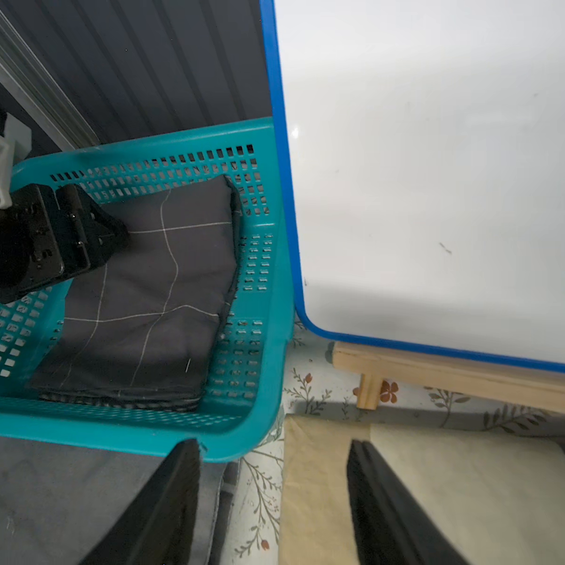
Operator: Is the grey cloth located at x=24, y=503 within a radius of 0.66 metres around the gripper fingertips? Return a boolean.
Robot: true
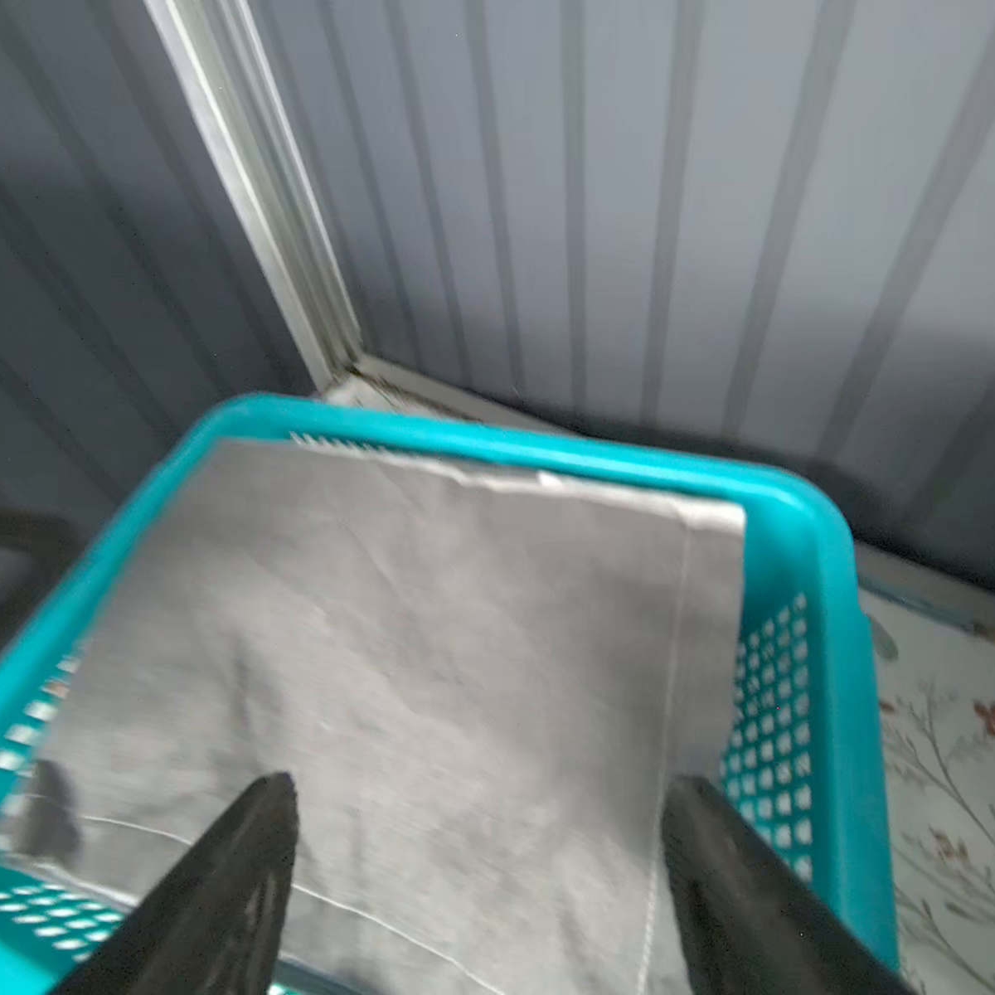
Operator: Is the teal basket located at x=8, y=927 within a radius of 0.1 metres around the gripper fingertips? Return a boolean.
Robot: false
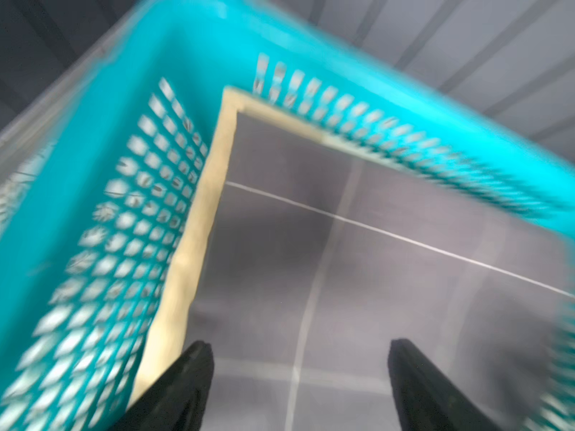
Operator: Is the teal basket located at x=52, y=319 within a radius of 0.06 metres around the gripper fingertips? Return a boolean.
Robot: false
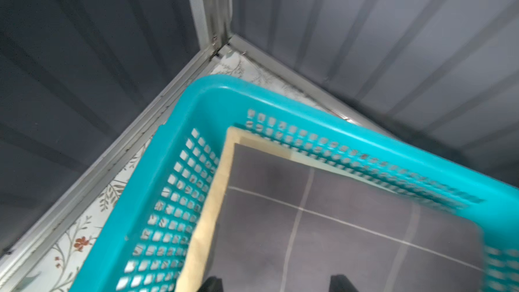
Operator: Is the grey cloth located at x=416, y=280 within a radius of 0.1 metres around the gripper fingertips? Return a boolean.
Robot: false
